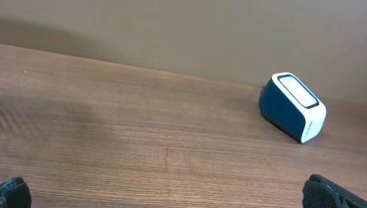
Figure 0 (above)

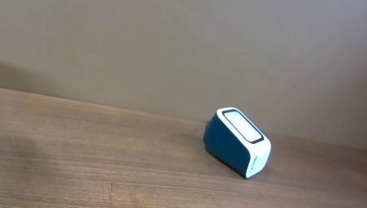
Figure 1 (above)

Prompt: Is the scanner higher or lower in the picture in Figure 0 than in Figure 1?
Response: Higher.

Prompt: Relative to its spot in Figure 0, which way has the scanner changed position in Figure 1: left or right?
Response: Left.

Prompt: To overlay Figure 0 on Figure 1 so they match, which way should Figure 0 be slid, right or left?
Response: Left.

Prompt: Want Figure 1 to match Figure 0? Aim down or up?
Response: Down.

